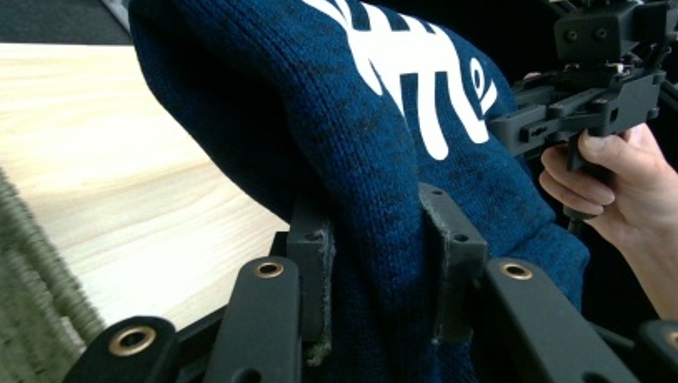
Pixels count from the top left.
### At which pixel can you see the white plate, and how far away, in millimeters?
No white plate in view, so I can't say.

### Point to the blue knit.
(352, 132)

